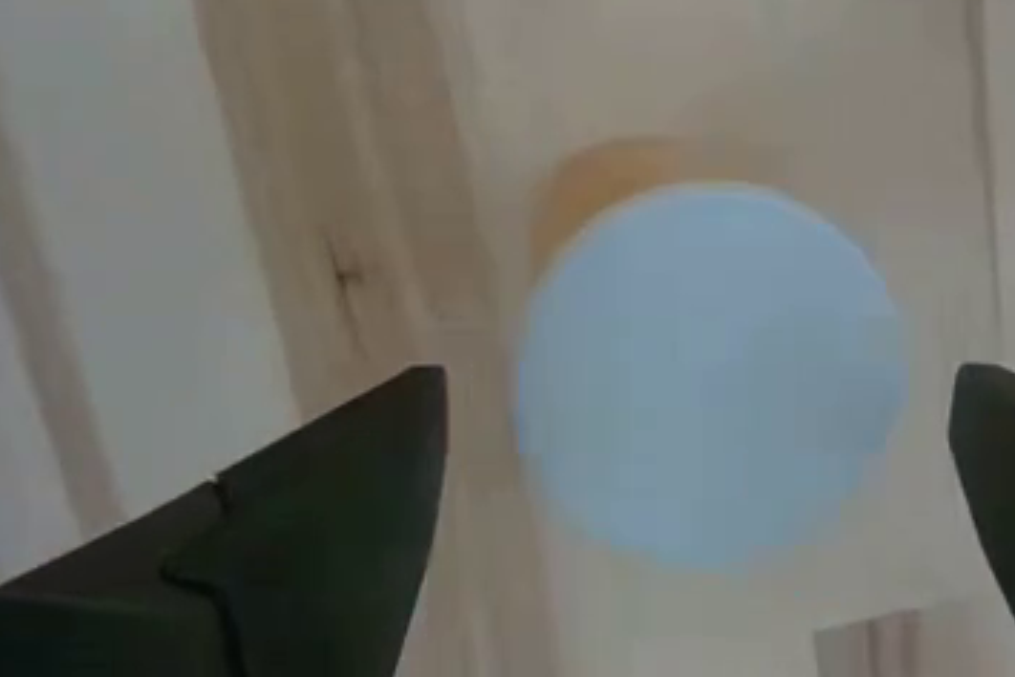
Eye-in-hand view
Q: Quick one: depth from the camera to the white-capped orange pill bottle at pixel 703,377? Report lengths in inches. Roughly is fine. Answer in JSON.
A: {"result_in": 4}
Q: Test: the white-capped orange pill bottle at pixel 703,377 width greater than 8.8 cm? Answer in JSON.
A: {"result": false}
